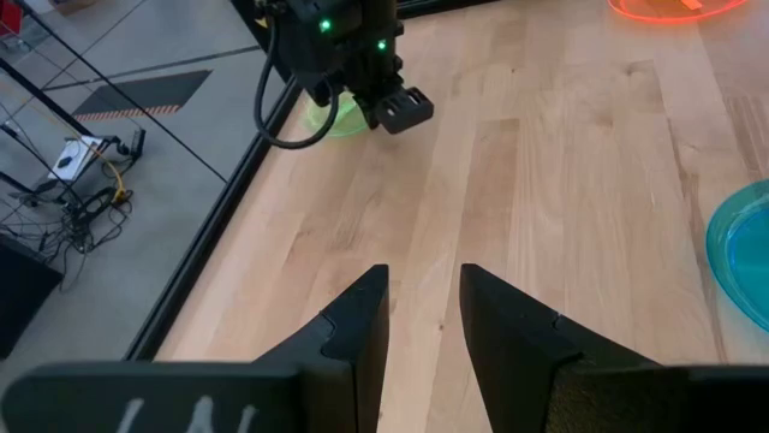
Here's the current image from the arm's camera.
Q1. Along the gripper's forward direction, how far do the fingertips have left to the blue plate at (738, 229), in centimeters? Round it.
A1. 19

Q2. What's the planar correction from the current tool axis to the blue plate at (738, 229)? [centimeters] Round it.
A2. 27 right, 5 down

